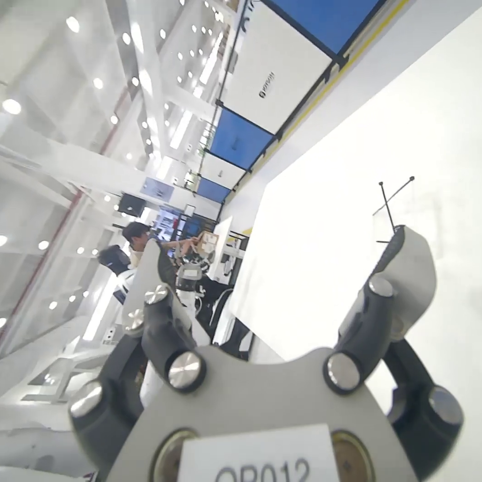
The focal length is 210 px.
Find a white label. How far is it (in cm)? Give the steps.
Position in the image: (299, 454)
Opposite edges: (181, 453), (333, 453)
Span in pixels = 333 − 181 = 152 px
Actual span ≈ 3.5 cm
Depth = focal length × actual span ÷ span in pixels = 210 × 3.5 ÷ 152 = 4.8 cm
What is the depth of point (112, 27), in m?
3.93
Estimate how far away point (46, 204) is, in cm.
440.8
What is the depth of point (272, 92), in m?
2.56
